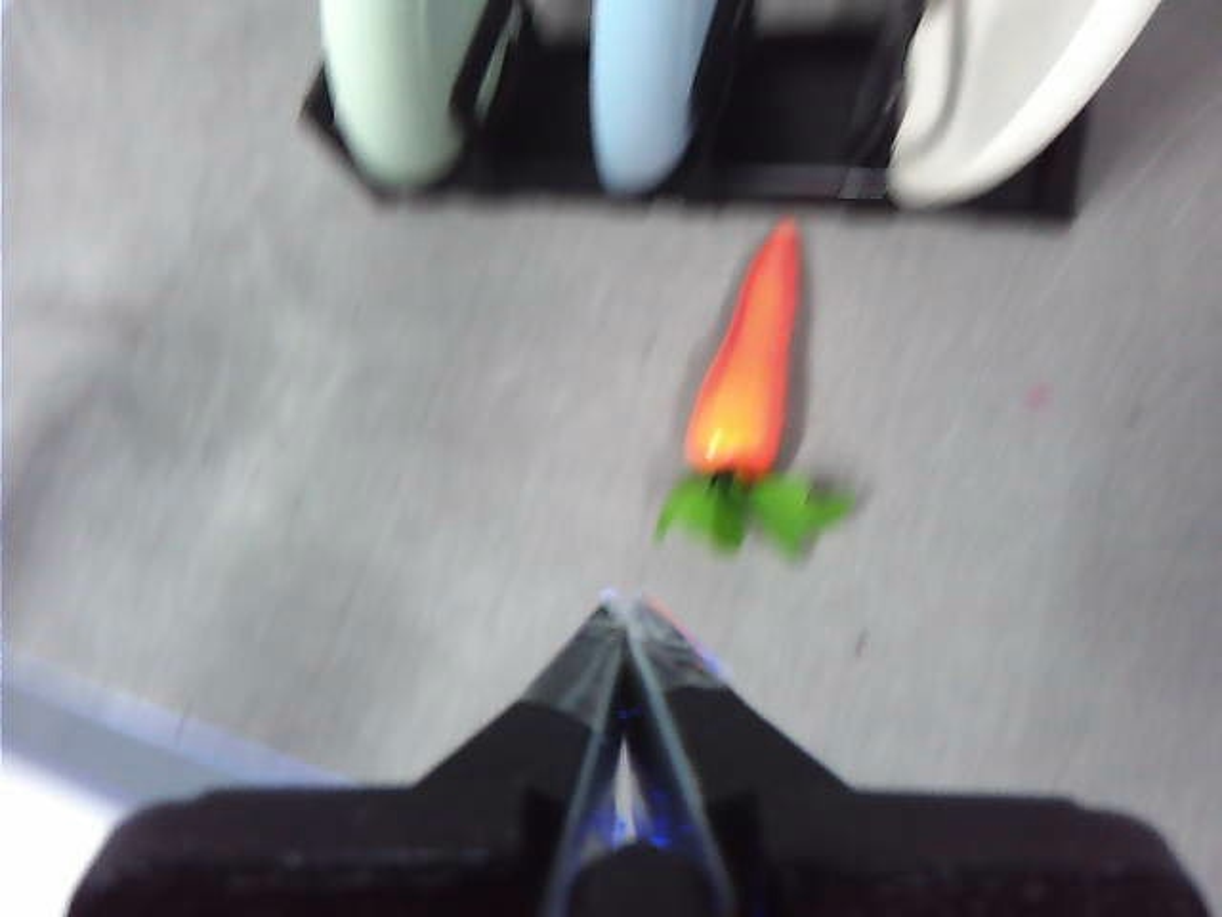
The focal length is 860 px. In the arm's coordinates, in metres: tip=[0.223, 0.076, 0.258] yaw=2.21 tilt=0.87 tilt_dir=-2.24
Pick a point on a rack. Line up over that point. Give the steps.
Rack: pixel (802, 184)
Spot straight below the gripper: (794, 786)
Offset right in the picture ≈ 0.028 m
Offset up in the picture ≈ 0.277 m
Picture right, in the arm's axes = (cos(yaw), sin(yaw)) = (cos(2.21), sin(2.21)) = (-0.597, 0.803)
Picture up, in the arm's axes = (-sin(yaw), cos(yaw)) = (-0.803, -0.597)
Move = offset right × picture right + offset up × picture up = 0.028 × (-0.597, 0.803) + 0.277 × (-0.803, -0.597) = (-0.239, -0.143) m
Target = tip + move = (0.223, 0.076) + (-0.239, -0.143) = (-0.016, -0.067) m
Distance to move = √((-0.239)² + (-0.143)²) = 0.279 m
Already lined up (within 0.02 m)? 0.279 ≥ 0.02, so no
